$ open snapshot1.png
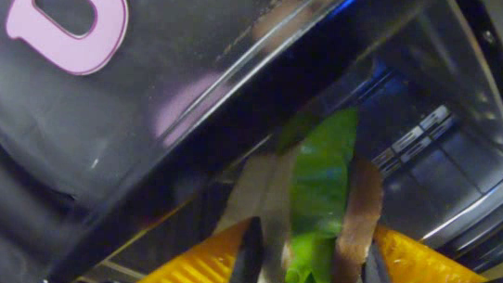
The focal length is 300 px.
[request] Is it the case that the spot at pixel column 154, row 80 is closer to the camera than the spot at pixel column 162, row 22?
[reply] no
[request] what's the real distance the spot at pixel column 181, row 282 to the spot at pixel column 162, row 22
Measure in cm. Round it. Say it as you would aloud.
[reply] fifty-four centimetres
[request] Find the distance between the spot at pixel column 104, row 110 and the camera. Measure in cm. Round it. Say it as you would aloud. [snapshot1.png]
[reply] sixty-four centimetres
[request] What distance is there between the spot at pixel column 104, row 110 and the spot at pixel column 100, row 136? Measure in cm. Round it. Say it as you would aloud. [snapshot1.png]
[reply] eight centimetres
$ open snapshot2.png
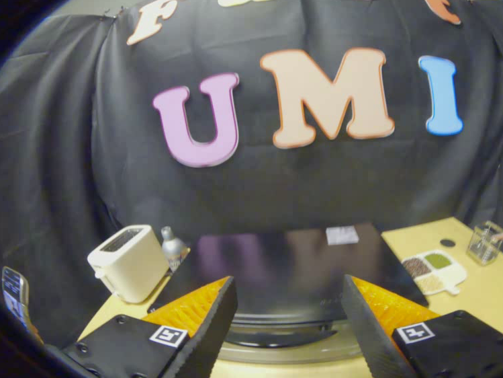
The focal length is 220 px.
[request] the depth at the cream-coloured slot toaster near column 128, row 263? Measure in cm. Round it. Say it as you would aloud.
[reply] forty-four centimetres
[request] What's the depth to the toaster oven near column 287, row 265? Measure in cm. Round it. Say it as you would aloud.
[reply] twenty-six centimetres
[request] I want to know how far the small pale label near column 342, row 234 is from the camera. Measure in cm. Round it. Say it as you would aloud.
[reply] thirty-one centimetres
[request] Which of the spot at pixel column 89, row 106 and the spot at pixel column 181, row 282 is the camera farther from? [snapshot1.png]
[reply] the spot at pixel column 89, row 106
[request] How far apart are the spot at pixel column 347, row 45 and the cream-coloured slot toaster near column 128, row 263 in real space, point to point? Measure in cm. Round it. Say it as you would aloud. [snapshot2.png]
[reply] eighty-seven centimetres
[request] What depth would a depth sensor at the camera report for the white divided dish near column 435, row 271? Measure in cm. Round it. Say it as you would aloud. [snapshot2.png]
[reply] thirty-four centimetres
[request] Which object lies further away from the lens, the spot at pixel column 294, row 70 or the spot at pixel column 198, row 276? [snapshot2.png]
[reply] the spot at pixel column 294, row 70
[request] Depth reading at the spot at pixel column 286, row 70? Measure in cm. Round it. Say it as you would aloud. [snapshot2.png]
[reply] fifty-one centimetres
